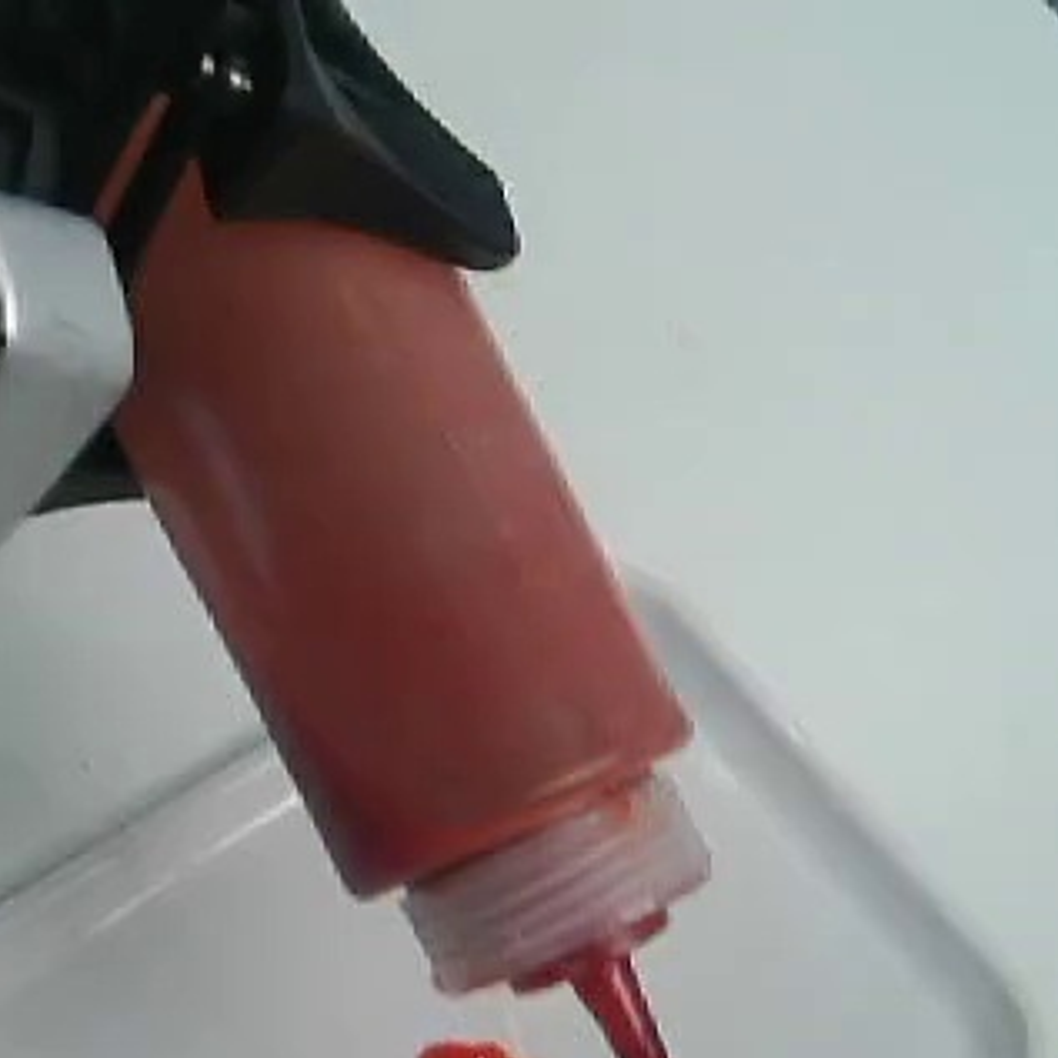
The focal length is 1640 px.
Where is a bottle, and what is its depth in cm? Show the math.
Position in the image: (335, 442)
Edge pixels: (271, 730), (604, 560)
Size in pixels = sqrt((604 - 271)^2 + (730 - 560)^2) = 374 px
Real size ≈ 5.4 cm
Distance from the camera = focal length * real size / size in pixels = 1640 * 5.4 / 374 = 23.7 cm
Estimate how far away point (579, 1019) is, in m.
0.428
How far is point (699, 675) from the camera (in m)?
0.470
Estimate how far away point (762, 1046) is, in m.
0.430
